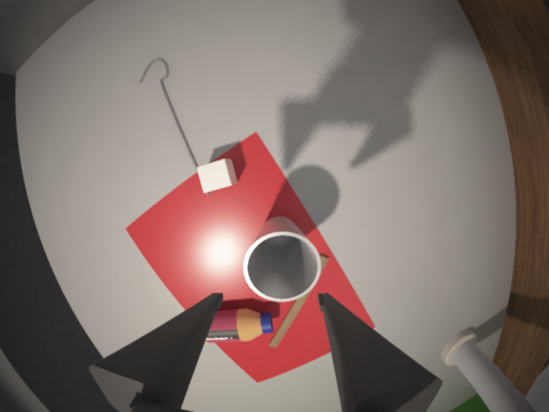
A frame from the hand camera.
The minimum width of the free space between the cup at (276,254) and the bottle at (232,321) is 0.079 m.
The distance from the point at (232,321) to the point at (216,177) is 0.183 m.
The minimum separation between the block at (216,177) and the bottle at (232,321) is 0.162 m.
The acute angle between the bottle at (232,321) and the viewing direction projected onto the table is 84 deg.
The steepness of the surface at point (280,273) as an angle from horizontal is 84 deg.
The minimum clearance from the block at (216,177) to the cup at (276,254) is 0.056 m.
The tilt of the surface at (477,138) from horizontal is 0 deg.
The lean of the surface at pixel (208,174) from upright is 90 deg.
